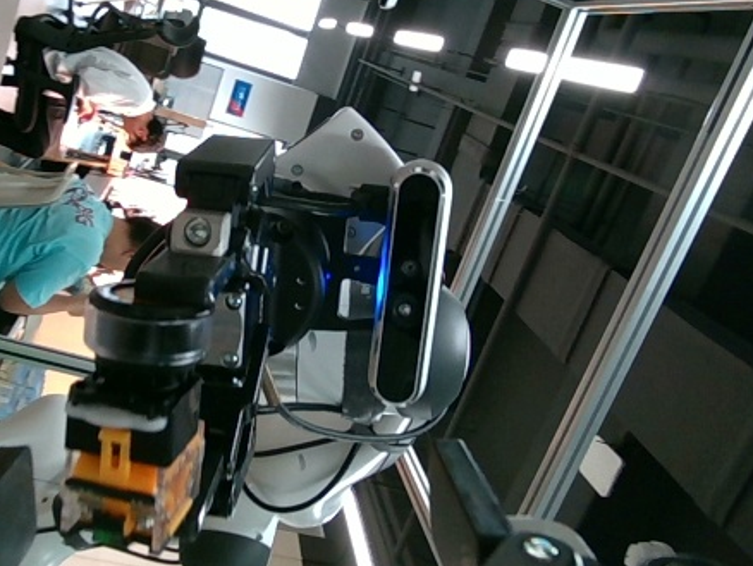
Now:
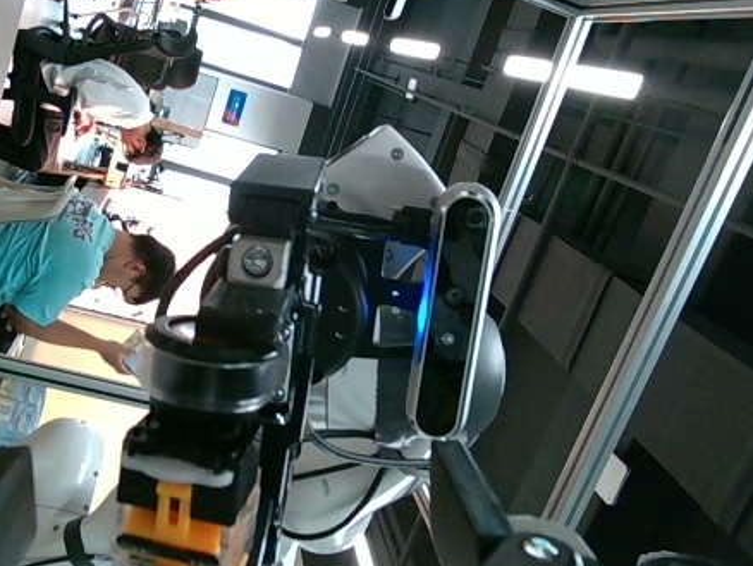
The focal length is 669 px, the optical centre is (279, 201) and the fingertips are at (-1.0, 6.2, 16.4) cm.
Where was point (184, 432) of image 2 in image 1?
[123, 384]
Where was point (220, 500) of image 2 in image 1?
[156, 443]
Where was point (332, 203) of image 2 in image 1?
[297, 183]
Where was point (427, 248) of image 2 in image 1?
[385, 224]
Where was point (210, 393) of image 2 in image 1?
[146, 348]
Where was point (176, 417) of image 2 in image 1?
[116, 370]
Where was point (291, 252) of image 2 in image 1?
[232, 223]
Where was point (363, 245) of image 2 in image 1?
[323, 221]
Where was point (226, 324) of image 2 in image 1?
[162, 287]
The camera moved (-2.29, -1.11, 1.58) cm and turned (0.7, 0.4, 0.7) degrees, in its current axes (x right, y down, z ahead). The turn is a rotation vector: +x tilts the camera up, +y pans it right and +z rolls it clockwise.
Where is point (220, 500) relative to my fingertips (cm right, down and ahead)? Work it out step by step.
In image 1: (156, 443)
Lens distortion: small
With the camera's turn undone = (156, 443) rotated by (-0.7, -0.4, -0.7) degrees = (154, 454)
Shift in x = 154 - 220 = -66 px
Pixels from centre = 154 - 279 = -125 px
Depth = (focal length · move right - pixels from centre · move ahead) / shift = (669 · (-2.29) - (-125) · 1.58) / (-66) = (-1532.01 - (-197.5)) / (-66) = -1334.51 / (-66) = 20.2 cm
Right of the camera = (x - centre x) · depth / focal length = (220 - 279) · 20.2 / 669 = -1.8 cm
Down from the camera = (y - centre y) · depth / focal length = (500 - 201) · 20.2 / 669 = 9.0 cm
Offset = (right, down, depth) - fingertips = (-1.8, 9.0, 20.2) - (-1.0, 6.2, 16.4) = (-0.8, 2.8, 3.8) cm
Would the fingertips close on that exact spot? no
